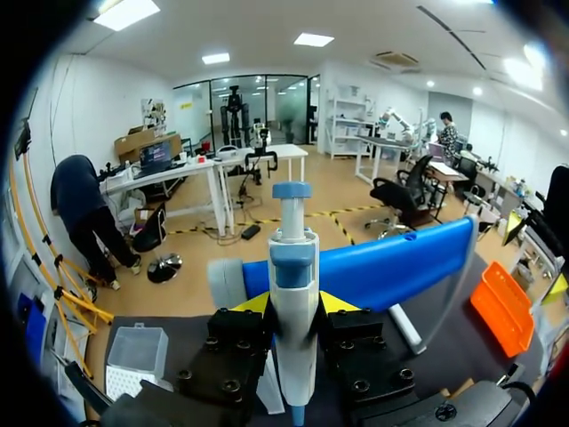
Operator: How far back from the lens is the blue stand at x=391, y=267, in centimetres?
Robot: 12.1
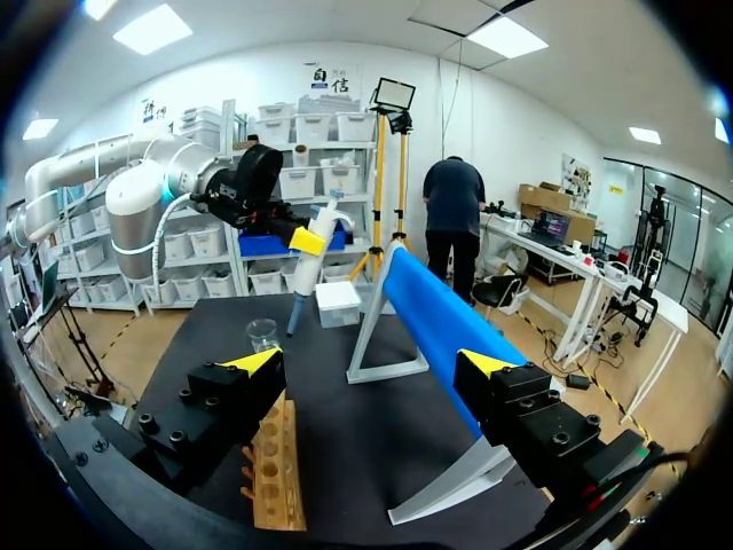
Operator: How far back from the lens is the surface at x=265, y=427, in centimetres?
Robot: 24.1
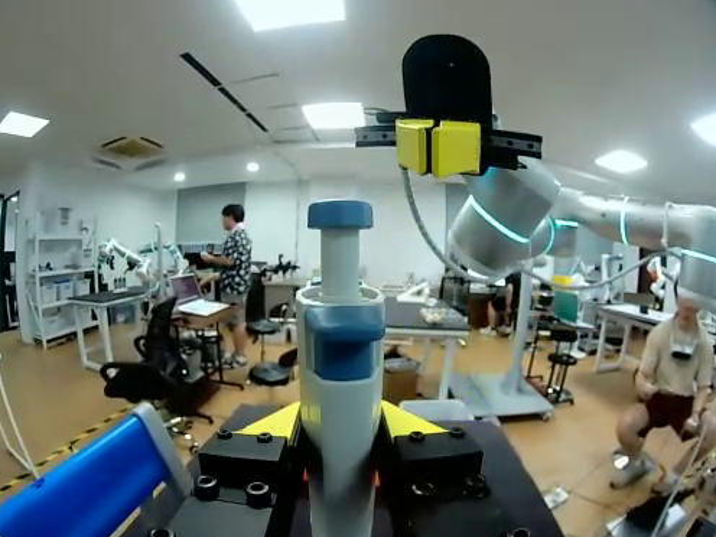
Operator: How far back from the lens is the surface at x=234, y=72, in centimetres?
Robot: 193.6
